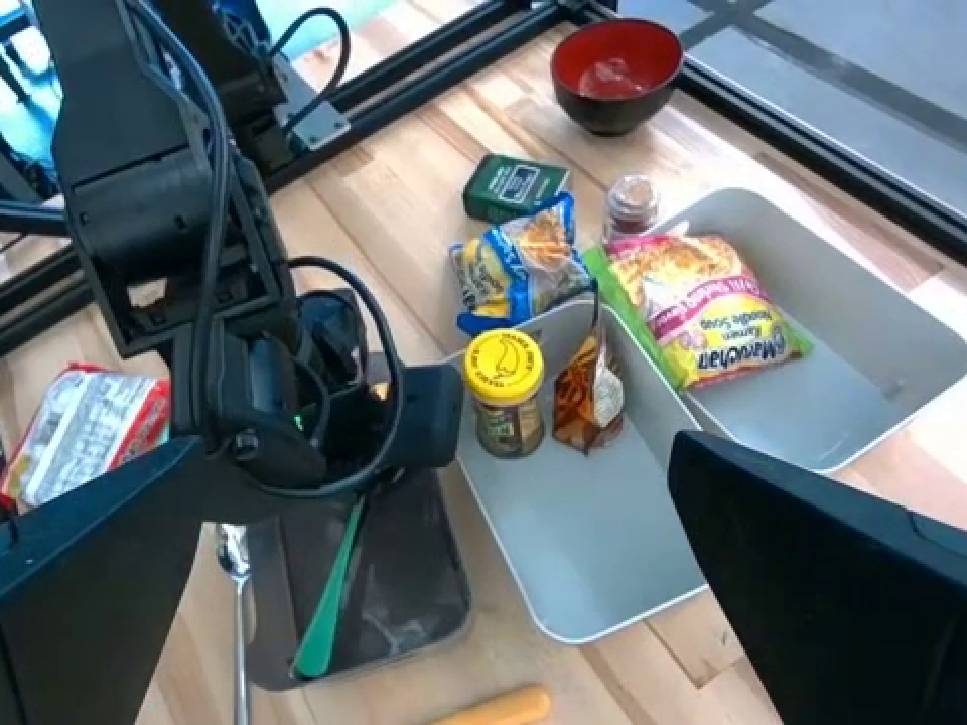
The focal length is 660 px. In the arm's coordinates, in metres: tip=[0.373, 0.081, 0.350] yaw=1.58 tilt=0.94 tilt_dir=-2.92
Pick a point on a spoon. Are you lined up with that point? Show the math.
Spoon: pixel (232, 554)
Going straight down, the gripper lands at: (571, 683)
Error right in the picture ≈ -0.228 m
Error up in the picture ≈ 0.087 m
Picture right, in the arm's axes = (cos(yaw), sin(yaw)) = (cos(1.58), sin(1.58)) = (-0.009, 1.000)
Picture up, in the arm's axes = (-sin(yaw), cos(yaw)) = (-1.000, -0.009)
Move = error right * picture right + error up * picture up = -0.228 * (-0.009, 1.000) + 0.087 * (-1.000, -0.009) = (-0.085, -0.229) m
Target = tip + move = (0.373, 0.081) + (-0.085, -0.229) = (0.288, -0.148) m
Length of the move = sqrt((-0.085)^2 + (-0.229)^2) = 0.244 m
Lined up (within 0.02 m)? 0.244 >= 0.02, so no
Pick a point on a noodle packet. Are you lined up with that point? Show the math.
Noodle packet: pixel (520, 264)
Going straight down, the gripper lands at: (571, 683)
Error right in the picture ≈ 0.004 m
Error up in the picture ≈ 0.276 m
Picture right, in the arm's axes = (cos(yaw), sin(yaw)) = (cos(1.58), sin(1.58)) = (-0.009, 1.000)
Picture up, in the arm's axes = (-sin(yaw), cos(yaw)) = (-1.000, -0.009)
Move = error right * picture right + error up * picture up = 0.004 * (-0.009, 1.000) + 0.276 * (-1.000, -0.009) = (-0.276, 0.002) m
Target = tip + move = (0.373, 0.081) + (-0.276, 0.002) = (0.097, 0.083) m
Length of the move = sqrt((-0.276)^2 + 0.002^2) = 0.276 m
Lined up (within 0.02 m)? 0.276 >= 0.02, so no
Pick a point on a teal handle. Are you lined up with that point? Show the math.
Teal handle: pixel (313, 655)
Going straight down, the gripper lands at: (571, 683)
Error right in the picture ≈ -0.167 m
Error up in the picture ≈ 0.020 m
Picture right, in the arm's axes = (cos(yaw), sin(yaw)) = (cos(1.58), sin(1.58)) = (-0.009, 1.000)
Picture up, in the arm's axes = (-sin(yaw), cos(yaw)) = (-1.000, -0.009)
Move = error right * picture right + error up * picture up = -0.167 * (-0.009, 1.000) + 0.020 * (-1.000, -0.009) = (-0.018, -0.167) m
Target = tip + move = (0.373, 0.081) + (-0.018, -0.167) = (0.355, -0.086) m
Length of the move = sqrt((-0.018)^2 + (-0.167)^2) = 0.168 m
Lined up (within 0.02 m)? 0.168 >= 0.02, so no
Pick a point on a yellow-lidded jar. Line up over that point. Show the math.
Yellow-lidded jar: pixel (502, 355)
Going straight down, the gripper lands at: (571, 683)
Error right in the picture ≈ -0.013 m
Error up in the picture ≈ 0.172 m
Picture right, in the arm's axes = (cos(yaw), sin(yaw)) = (cos(1.58), sin(1.58)) = (-0.009, 1.000)
Picture up, in the arm's axes = (-sin(yaw), cos(yaw)) = (-1.000, -0.009)
Move = error right * picture right + error up * picture up = -0.013 * (-0.009, 1.000) + 0.172 * (-1.000, -0.009) = (-0.172, -0.015) m
Target = tip + move = (0.373, 0.081) + (-0.172, -0.015) = (0.201, 0.066) m
Length of the move = sqrt((-0.172)^2 + (-0.015)^2) = 0.173 m
Already lined up (within 0.02 m)? 0.173 >= 0.02, so no
